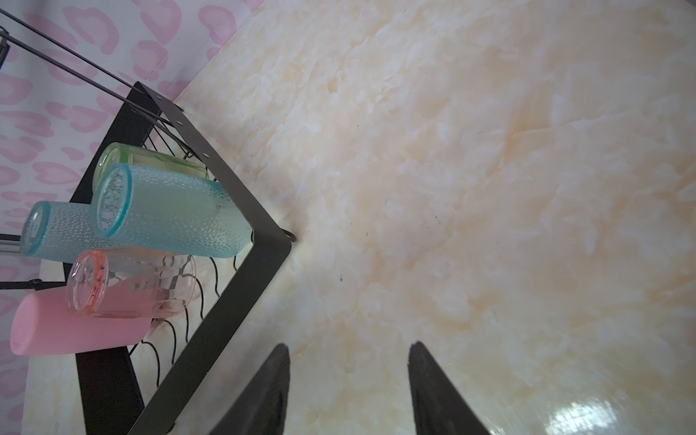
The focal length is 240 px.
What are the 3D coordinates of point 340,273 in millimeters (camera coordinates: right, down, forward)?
(-4, 52, 245)

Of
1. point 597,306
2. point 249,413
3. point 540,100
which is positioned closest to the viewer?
point 249,413

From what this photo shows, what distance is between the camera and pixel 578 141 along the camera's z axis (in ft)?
0.59

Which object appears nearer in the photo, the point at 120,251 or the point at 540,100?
the point at 540,100

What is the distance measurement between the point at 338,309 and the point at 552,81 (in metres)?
0.26

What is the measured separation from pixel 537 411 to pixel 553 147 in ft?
0.57

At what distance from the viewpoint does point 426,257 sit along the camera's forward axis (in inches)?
8.34

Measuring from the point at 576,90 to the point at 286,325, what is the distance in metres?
0.32

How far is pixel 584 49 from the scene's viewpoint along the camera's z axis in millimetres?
190

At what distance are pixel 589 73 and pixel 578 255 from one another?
0.431 feet

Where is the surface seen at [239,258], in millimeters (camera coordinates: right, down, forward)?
(-122, 42, 279)

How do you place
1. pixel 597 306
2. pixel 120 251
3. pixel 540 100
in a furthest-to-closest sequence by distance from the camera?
pixel 120 251, pixel 540 100, pixel 597 306

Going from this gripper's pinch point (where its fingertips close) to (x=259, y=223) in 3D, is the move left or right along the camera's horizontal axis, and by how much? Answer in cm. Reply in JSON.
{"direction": "left", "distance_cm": 8.1}

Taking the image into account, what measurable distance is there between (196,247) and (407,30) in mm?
305

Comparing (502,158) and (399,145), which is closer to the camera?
(502,158)

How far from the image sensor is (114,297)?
0.24m

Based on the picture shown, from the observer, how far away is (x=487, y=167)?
0.20 meters

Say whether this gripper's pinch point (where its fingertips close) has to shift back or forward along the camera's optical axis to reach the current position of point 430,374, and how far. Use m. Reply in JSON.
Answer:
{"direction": "back", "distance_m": 0.020}

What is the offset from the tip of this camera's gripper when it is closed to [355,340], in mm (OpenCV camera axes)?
(8, 55, 130)

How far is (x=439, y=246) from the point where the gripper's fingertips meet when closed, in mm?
142

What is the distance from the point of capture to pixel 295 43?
346mm

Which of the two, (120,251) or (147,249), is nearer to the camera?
(120,251)

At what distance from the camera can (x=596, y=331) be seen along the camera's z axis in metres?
0.16

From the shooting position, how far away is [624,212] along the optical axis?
0.16 metres

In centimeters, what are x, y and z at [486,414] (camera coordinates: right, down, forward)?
(10.1, 13.0, 17.3)

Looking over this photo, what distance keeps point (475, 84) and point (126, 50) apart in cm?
56.1

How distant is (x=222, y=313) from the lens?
0.739ft
